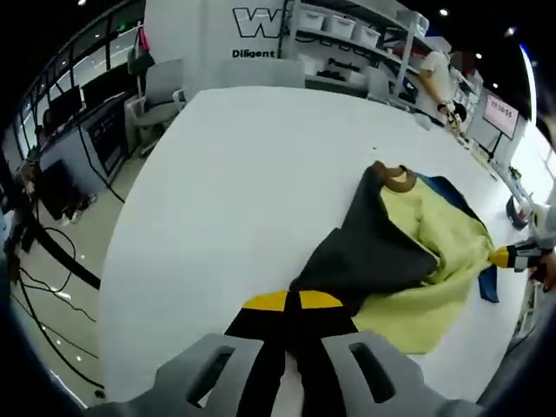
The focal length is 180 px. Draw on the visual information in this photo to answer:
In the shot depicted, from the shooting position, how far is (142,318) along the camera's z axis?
11.5cm

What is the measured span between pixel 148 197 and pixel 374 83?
2307 millimetres

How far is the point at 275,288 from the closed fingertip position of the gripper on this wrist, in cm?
4.1

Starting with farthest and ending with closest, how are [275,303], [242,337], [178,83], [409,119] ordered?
[178,83], [409,119], [275,303], [242,337]

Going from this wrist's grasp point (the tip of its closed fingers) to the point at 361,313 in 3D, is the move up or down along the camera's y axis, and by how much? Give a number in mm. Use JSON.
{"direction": "down", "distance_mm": 44}

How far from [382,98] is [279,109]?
73.88 inches

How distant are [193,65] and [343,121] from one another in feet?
7.10

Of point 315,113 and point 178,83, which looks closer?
point 315,113

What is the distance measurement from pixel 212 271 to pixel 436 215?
34.1 cm

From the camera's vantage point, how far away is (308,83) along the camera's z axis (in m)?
1.92

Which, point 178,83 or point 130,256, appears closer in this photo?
point 130,256

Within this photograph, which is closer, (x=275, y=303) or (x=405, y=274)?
(x=275, y=303)

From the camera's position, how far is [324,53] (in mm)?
1801

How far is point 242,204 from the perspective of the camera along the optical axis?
224 mm

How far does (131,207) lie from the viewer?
0.20 m

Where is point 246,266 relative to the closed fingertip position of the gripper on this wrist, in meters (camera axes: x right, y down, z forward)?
(-0.032, 0.005, 0.047)

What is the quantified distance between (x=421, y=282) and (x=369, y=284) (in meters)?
0.08

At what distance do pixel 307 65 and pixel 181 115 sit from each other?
1687 millimetres

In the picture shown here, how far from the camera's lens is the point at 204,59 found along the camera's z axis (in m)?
1.52

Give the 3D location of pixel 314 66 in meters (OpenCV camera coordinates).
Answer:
(0.346, -1.509, 1.507)

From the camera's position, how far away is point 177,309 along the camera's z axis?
0.13 metres

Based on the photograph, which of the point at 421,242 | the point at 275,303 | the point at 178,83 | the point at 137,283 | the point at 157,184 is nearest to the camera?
the point at 275,303

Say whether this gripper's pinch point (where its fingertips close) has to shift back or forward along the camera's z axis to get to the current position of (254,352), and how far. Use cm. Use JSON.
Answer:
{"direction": "back", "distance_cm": 7.4}

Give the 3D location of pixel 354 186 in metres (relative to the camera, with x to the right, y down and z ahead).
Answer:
(0.111, -0.035, 0.269)

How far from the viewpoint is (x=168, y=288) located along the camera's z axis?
0.14 meters

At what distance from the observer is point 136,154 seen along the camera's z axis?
154.5cm

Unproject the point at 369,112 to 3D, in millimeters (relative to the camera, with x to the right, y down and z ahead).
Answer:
(358, -394, 621)
